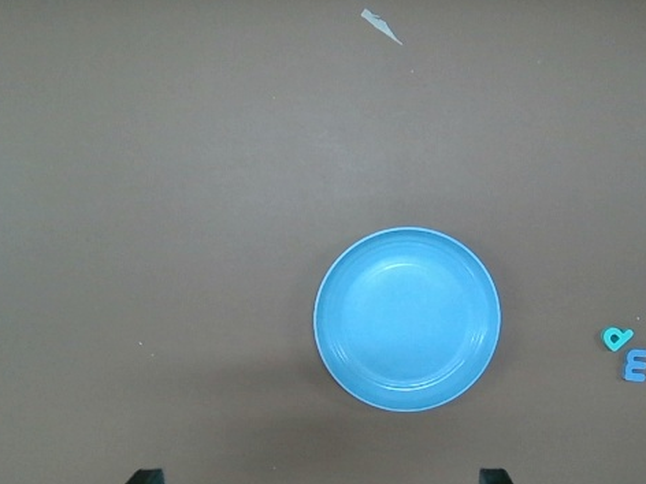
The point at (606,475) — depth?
~56.8 centimetres
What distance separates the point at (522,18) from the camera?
~56.8 centimetres
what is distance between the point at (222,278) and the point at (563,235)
~37.6 centimetres
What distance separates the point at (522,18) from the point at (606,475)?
~51.8 centimetres
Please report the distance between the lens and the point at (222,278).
~58.3 centimetres
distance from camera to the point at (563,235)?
~56.8 centimetres
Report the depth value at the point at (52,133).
~58.7 centimetres
